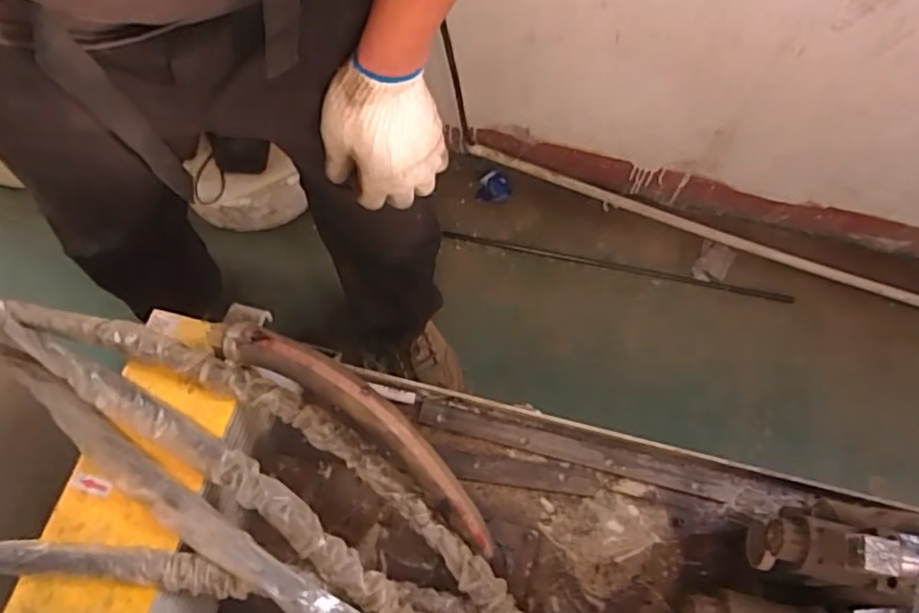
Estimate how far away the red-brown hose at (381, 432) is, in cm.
64.4
